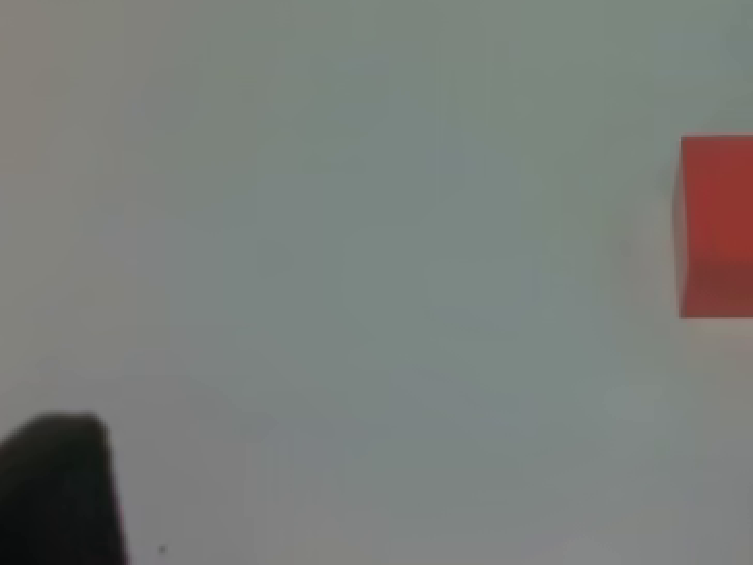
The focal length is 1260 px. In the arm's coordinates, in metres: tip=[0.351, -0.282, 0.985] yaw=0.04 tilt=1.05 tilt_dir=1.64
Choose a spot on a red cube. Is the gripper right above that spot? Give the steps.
Red cube: pixel (751, 222)
Going straight down, the gripper lands: below the image
Gap right in the image ≈ 0.062 m
Gap up in the image ≈ 0.148 m
Image right, in the arm's axes = (cos(yaw), sin(yaw)) = (cos(0.04), sin(0.04)) = (0.999, 0.040)
Image up, in the arm's axes = (-sin(yaw), cos(yaw)) = (-0.040, 0.999)
Move = gap right × image right + gap up × image up = 0.062 × (0.999, 0.040) + 0.148 × (-0.040, 0.999) = (0.056, 0.150) m
New position = tip + move = (0.351, -0.282) + (0.056, 0.150) = (0.407, -0.132) m
Length of the move = √(0.056² + 0.150²) = 0.160 m
Lined up (within 0.02 m)? 0.160 ≥ 0.02, so no
